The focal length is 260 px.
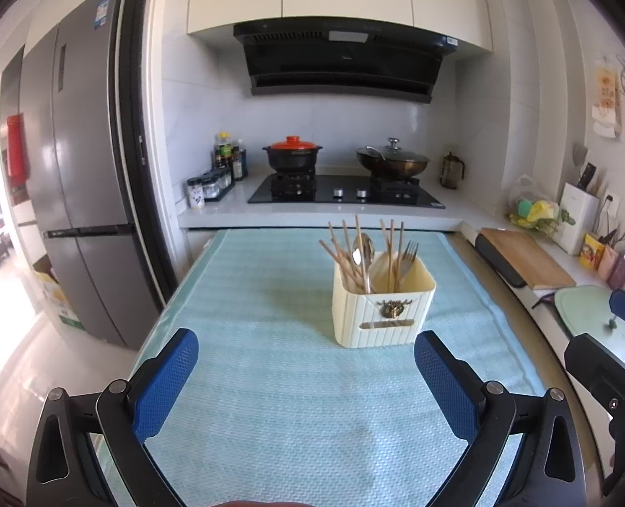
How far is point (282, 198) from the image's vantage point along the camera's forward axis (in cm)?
94.7

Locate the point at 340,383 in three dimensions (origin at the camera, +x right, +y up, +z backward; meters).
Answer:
(0.045, -0.205, -0.371)

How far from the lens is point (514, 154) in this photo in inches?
29.57

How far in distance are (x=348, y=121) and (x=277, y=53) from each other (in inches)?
19.64

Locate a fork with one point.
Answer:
(410,251)

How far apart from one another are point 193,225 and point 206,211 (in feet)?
0.23

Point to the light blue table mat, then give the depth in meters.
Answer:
(265, 379), 0.376 meters

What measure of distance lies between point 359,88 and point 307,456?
1313 millimetres

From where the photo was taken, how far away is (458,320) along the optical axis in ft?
1.57

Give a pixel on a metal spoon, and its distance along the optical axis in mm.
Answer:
(364, 251), 463 mm

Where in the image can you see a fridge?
(81,215)

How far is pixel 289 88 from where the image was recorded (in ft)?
3.40

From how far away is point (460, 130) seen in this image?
1082mm

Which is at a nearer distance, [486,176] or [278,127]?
[486,176]

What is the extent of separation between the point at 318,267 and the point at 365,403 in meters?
0.38

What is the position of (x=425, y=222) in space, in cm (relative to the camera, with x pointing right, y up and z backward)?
(38.8, 10.8, -82.6)

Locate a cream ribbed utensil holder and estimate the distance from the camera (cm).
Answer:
[385,314], 38.9 cm

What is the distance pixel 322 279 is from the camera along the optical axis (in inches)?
24.25

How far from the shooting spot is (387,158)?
0.90 metres

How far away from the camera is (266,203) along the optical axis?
0.91m

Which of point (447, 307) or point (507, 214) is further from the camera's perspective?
point (507, 214)

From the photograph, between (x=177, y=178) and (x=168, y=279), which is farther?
(x=168, y=279)
